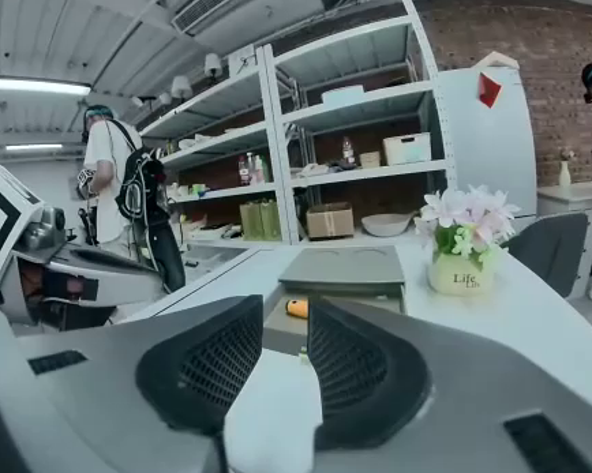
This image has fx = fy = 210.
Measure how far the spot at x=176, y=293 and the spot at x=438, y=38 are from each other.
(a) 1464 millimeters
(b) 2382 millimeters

(b) 2382 millimeters

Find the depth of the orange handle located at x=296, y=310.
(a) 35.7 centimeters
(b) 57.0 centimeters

(a) 35.7 centimeters

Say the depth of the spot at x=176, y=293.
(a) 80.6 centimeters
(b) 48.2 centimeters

(b) 48.2 centimeters

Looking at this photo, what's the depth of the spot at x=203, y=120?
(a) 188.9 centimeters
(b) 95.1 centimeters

(a) 188.9 centimeters

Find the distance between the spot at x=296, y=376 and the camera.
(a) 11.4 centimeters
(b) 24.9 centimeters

(b) 24.9 centimeters

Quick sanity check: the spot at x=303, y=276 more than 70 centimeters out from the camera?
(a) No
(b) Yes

(a) No

